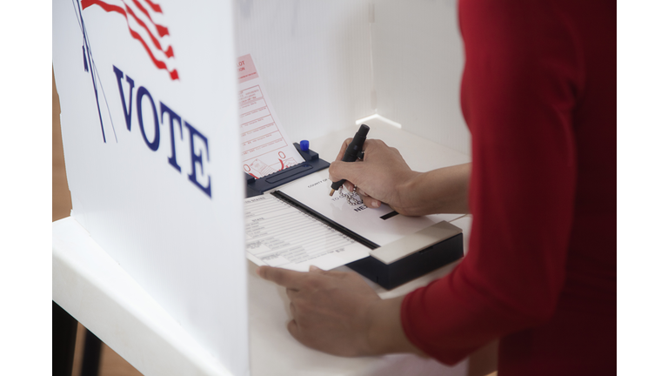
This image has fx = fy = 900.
<question>Please determine how far apart the ballot marking pen at [352, 152] and point [571, 7] are. Give it in m.</question>
<answer>Roughly 0.522 m in a straight line.</answer>
<question>What's the distance to the ballot marking pen from the camera position? Give it in m.</question>
<answer>It's about 1.261 m away.</answer>
<question>Is point [497, 318] out past 1 m from the camera?</question>
<answer>No.</answer>
<question>Does point [303, 287] lie beyond 0.45 m of the camera?</question>
<answer>Yes.</answer>
<question>closer one? point [298, 208] / point [571, 7]</question>
<answer>Closer: point [571, 7]</answer>
